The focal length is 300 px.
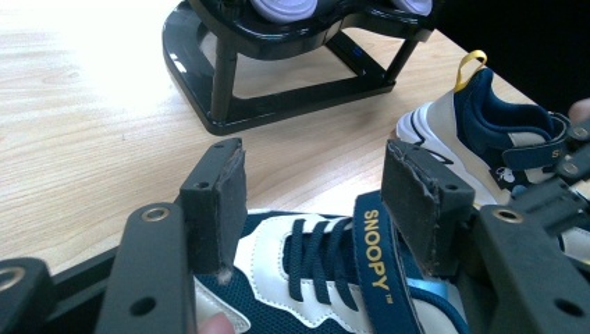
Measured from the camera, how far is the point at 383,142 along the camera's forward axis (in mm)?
340

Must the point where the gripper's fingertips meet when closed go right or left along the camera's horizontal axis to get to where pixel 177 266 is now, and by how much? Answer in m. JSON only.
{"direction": "left", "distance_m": 0.032}

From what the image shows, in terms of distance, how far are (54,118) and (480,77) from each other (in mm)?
368

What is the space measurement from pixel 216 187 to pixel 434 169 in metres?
0.063

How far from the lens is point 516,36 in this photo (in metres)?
0.674

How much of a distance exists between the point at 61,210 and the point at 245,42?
0.553ft

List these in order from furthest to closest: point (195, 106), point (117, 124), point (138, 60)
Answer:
point (138, 60)
point (195, 106)
point (117, 124)

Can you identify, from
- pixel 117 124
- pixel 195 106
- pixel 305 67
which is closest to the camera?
pixel 117 124

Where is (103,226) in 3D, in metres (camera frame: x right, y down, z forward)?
(-0.129, 0.040, 0.202)

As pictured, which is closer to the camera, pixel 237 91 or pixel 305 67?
pixel 237 91

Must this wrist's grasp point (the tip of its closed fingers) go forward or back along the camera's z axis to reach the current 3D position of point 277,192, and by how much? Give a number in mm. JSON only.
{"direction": "forward", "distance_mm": 146}

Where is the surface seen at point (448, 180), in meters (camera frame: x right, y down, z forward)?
(0.042, 0.004, 0.082)

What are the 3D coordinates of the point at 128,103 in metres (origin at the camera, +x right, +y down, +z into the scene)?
(-0.151, -0.058, 0.273)

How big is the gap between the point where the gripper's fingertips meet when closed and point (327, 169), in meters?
0.181

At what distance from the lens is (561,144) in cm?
25.1

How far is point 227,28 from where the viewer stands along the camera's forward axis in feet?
0.668

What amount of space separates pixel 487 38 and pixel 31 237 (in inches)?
35.06

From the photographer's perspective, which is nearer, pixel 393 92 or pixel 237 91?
pixel 237 91

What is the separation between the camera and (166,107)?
28.2 centimetres

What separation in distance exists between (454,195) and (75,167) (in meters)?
0.250

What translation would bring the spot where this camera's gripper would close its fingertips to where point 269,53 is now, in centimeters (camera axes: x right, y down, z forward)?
(-2.8, -8.4, 10.6)

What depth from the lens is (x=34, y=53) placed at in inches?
10.94

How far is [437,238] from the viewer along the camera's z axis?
80 millimetres

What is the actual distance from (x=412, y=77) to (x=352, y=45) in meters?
0.104

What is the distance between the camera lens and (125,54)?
1.018 feet

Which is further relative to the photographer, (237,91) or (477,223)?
(237,91)

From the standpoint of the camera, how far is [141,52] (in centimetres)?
32.0
